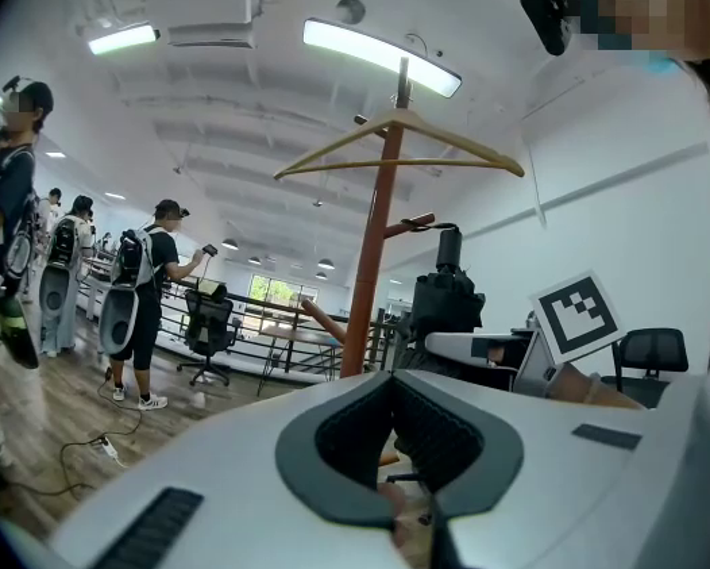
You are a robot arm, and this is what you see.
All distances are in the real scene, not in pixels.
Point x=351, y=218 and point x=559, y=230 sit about four hundred sixteen centimetres from each other.
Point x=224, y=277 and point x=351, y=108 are four hundred eighty-seven centimetres apart.
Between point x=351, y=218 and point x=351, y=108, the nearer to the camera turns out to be point x=351, y=108.
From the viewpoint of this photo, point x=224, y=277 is five hundred centimetres away.
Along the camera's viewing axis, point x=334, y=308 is five hundred twenty-two centimetres out.
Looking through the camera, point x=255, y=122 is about two hundred fifty-one centimetres away.
